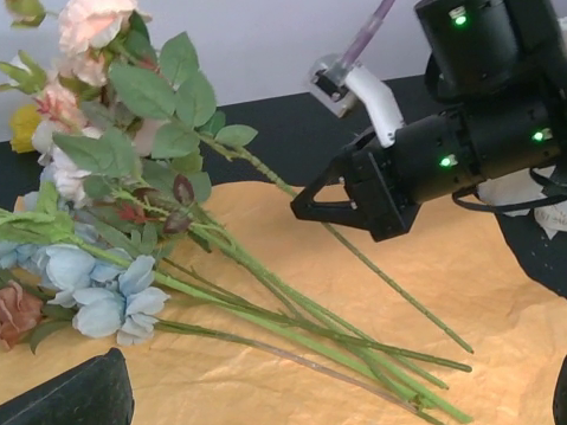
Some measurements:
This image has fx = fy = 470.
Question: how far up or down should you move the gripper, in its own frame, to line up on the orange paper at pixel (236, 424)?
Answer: down 22.1 cm

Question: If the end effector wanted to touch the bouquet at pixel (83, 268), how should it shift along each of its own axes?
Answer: left 21.5 cm / down 12.5 cm / forward 25.1 cm

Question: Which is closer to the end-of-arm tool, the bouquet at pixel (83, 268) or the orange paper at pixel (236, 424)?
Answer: the orange paper

